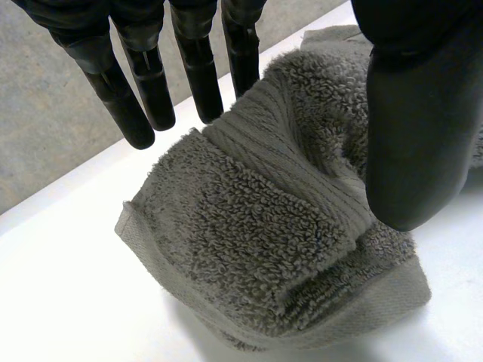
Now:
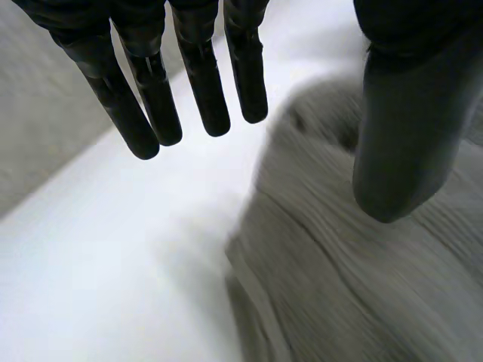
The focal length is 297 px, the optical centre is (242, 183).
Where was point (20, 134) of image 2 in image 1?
[89, 100]
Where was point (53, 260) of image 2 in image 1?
[94, 220]
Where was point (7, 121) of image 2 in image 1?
[80, 86]
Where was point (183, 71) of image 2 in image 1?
hidden
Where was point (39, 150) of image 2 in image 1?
[103, 118]
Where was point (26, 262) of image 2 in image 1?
[71, 218]
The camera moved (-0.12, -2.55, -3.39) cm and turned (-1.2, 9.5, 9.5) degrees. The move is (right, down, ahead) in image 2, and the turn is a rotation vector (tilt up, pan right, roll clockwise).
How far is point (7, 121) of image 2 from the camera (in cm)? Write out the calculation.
In image 1: (80, 86)
Lens distortion: small
Corrected for the turn = (80, 86) rotated by (1.2, -9.5, -9.5) degrees = (-9, 103)
Disparity in y = 103 - 121 = -18 px
Pixels from centre = 103 - 183 = -80 px
Depth = (focal length * move down - pixels from centre * move ahead) / disparity = (297 * (-2.55) - (-80) * (-3.39)) / (-18) = (-757.35 - 271.2) / (-18) = -1028.55 / (-18) = 57.1 cm
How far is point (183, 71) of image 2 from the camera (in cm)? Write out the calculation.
In image 1: hidden, so can't triangulate
Depth: about 76.5 cm
